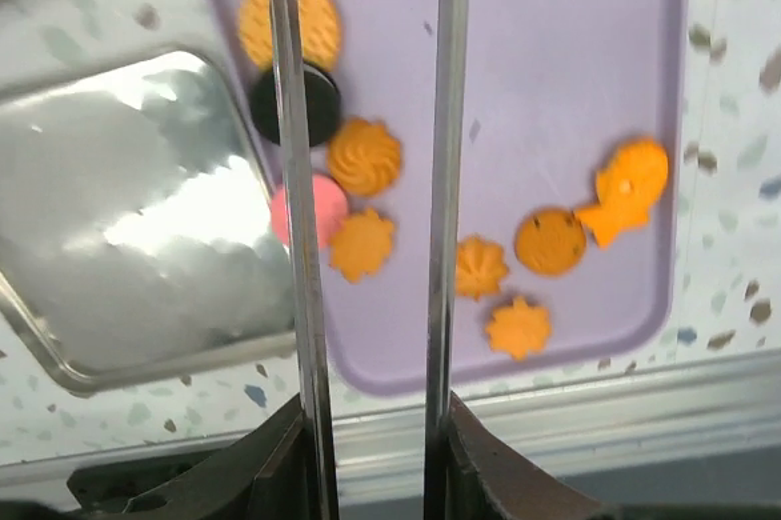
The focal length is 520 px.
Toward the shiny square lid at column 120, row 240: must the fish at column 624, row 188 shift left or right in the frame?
Left
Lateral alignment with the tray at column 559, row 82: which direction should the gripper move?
Right
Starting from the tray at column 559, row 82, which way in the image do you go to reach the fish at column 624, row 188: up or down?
Down
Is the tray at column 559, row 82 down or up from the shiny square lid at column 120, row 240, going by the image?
Up
